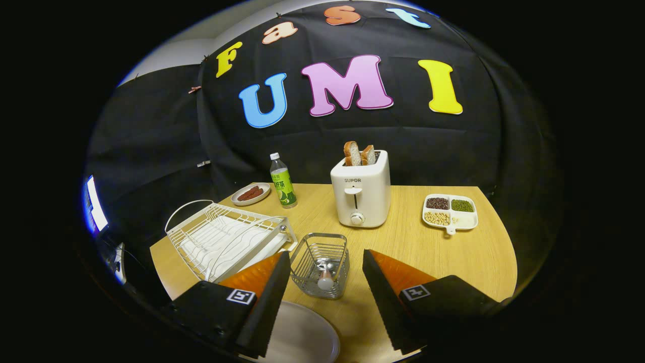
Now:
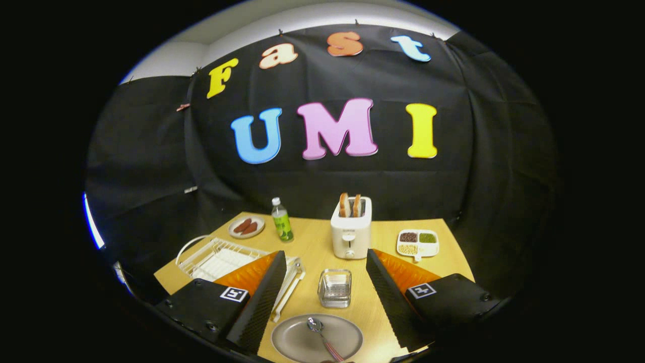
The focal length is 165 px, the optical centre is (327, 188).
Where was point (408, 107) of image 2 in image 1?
[420, 62]
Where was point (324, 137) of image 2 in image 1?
[332, 93]
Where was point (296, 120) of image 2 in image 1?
[301, 81]
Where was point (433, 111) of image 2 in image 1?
[449, 67]
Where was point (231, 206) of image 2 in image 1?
[243, 178]
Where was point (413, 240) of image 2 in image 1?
[444, 207]
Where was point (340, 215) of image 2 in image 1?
[346, 164]
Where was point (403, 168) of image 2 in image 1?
[425, 124]
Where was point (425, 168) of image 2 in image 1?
[452, 126]
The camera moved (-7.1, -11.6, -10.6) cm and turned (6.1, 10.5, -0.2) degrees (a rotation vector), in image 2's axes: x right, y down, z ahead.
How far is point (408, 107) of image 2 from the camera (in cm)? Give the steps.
In image 1: (420, 62)
Lens distortion: too large to triangulate
Estimated depth ≈ 59.6 cm
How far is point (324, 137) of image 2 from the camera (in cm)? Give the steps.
In image 1: (332, 93)
Lens distortion: too large to triangulate
Estimated depth ≈ 70.0 cm
